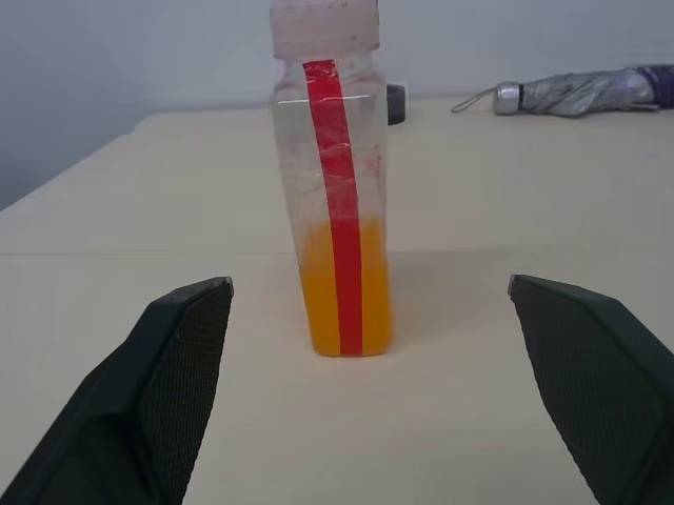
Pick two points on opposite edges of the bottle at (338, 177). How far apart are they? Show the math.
Actual size ≈ 4.1 cm
Edge pixels: (282, 179), (385, 176)
Size in pixels = √((385 - 282)² + (179 - 176)²) = 103 px
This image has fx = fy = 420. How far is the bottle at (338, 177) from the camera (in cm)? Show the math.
Depth = focal length · actual size / size in pixels = 420 · 4.1 / 103 = 16.7 cm
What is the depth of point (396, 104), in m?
0.496
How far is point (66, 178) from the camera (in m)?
0.471
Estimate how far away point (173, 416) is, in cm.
6.6
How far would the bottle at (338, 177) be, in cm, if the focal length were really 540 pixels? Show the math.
Depth = focal length · actual size / size in pixels = 540 · 4.1 / 103 = 21.5 cm
